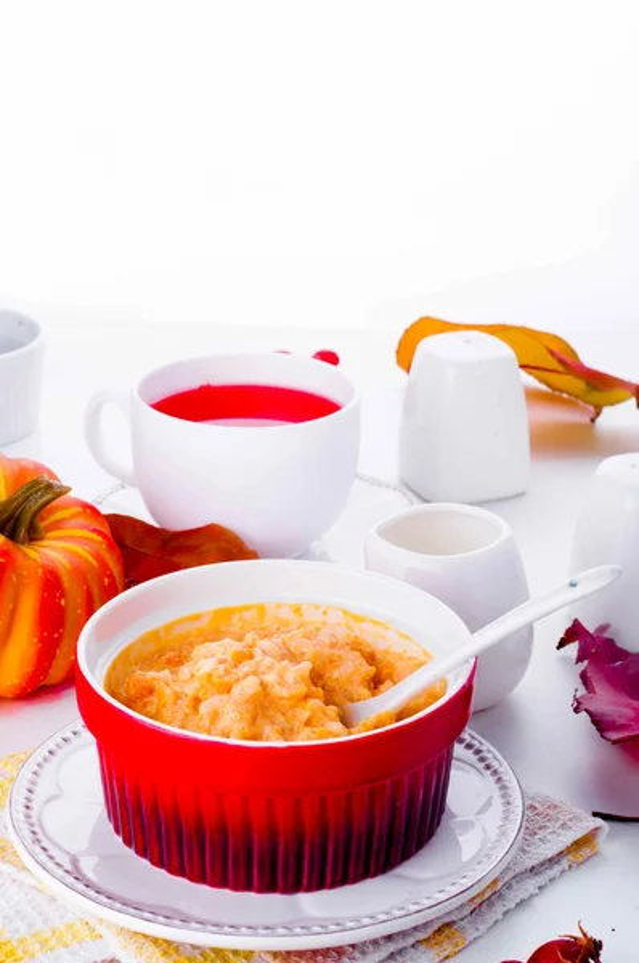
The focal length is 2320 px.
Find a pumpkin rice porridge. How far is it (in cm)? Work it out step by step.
Pixel: (267, 671)
Edges: (106, 681), (443, 684)
Apparent size = √((443 - 106)² + (684 - 681)²) = 337 px
Actual size ≈ 10.2 cm
Distance = focal length · actual size / apparent size = 2320 · 10.2 / 337 = 70.2 cm
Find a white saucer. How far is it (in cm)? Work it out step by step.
Pixel: (249, 918)
Edges: (18, 851), (500, 870)
Apparent size = √((500 - 18)² + (870 - 851)²) = 482 px
Actual size ≈ 14.0 cm
Distance = focal length · actual size / apparent size = 2320 · 14.0 / 482 = 67.4 cm
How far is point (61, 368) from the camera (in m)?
1.142
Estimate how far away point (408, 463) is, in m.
0.984
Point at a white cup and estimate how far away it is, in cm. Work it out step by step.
Pixel: (240, 456)
Edges: (85, 430), (355, 469)
Apparent size = √((355 - 85)² + (469 - 430)²) = 273 px
Actual size ≈ 10.2 cm
Distance = focal length · actual size / apparent size = 2320 · 10.2 / 273 = 86.7 cm
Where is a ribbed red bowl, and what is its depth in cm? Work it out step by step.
Pixel: (273, 782)
Edges: (90, 731), (450, 766)
Apparent size = √((450 - 90)² + (766 - 731)²) = 362 px
Actual size ≈ 10.4 cm
Distance = focal length · actual size / apparent size = 2320 · 10.4 / 362 = 66.7 cm
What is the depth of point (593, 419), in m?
1.071
